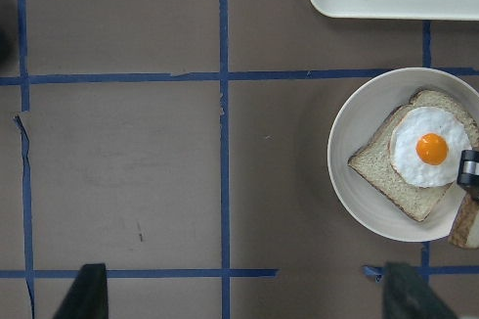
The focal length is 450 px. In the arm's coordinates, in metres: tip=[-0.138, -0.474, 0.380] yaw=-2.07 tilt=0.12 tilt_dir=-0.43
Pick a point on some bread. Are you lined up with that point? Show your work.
Bread: pixel (371, 159)
Where the gripper would land: (222, 163)
Offset right in the image: about 0.170 m
Offset up in the image: about 0.003 m
Image right, in the arm's axes = (cos(yaw), sin(yaw)) = (cos(-2.07), sin(-2.07)) = (-0.479, -0.878)
Image up, in the arm's axes = (-sin(yaw), cos(yaw)) = (0.878, -0.479)
Move = offset right * image right + offset up * image up = 0.170 * (-0.479, -0.878) + 0.003 * (0.878, -0.479) = (-0.079, -0.151) m
Target = tip + move = (-0.138, -0.474) + (-0.079, -0.151) = (-0.217, -0.625) m
Distance to move = sqrt((-0.079)^2 + (-0.151)^2) = 0.170 m
Lined up (within 0.02 m)? 0.170 >= 0.02, so no
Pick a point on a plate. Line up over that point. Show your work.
Plate: pixel (386, 91)
Where the gripper would land: (222, 163)
Offset right in the image: about 0.191 m
Offset up in the image: about 0.082 m
Image right, in the arm's axes = (cos(yaw), sin(yaw)) = (cos(-2.07), sin(-2.07)) = (-0.479, -0.878)
Image up, in the arm's axes = (-sin(yaw), cos(yaw)) = (0.878, -0.479)
Move = offset right * image right + offset up * image up = 0.191 * (-0.479, -0.878) + 0.082 * (0.878, -0.479) = (-0.019, -0.207) m
Target = tip + move = (-0.138, -0.474) + (-0.019, -0.207) = (-0.157, -0.681) m
Distance to move = sqrt((-0.019)^2 + (-0.207)^2) = 0.208 m
Lined up before moving (within 0.02 m)? 0.208 >= 0.02, so no
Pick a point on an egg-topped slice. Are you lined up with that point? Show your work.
Egg-topped slice: pixel (430, 139)
Where the gripper would land: (222, 163)
Offset right in the image: about 0.232 m
Offset up in the image: about 0.026 m
Image right, in the arm's axes = (cos(yaw), sin(yaw)) = (cos(-2.07), sin(-2.07)) = (-0.479, -0.878)
Image up, in the arm's axes = (-sin(yaw), cos(yaw)) = (0.878, -0.479)
Move = offset right * image right + offset up * image up = 0.232 * (-0.479, -0.878) + 0.026 * (0.878, -0.479) = (-0.088, -0.216) m
Target = tip + move = (-0.138, -0.474) + (-0.088, -0.216) = (-0.226, -0.690) m
Distance to move = sqrt((-0.088)^2 + (-0.216)^2) = 0.233 m
Lined up (within 0.02 m)? 0.233 >= 0.02, so no
